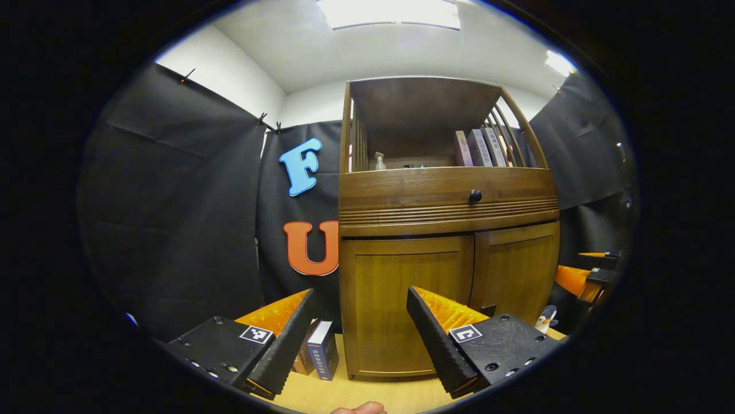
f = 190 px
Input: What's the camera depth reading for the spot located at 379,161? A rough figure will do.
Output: about 74 centimeters
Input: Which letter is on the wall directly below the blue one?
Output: An orange U
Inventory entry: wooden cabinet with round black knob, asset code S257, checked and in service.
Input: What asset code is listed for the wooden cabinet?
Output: S257
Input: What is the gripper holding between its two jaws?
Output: Nothing
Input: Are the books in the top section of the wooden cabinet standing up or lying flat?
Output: Standing up
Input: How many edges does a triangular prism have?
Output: A triangular prism has nine edges.
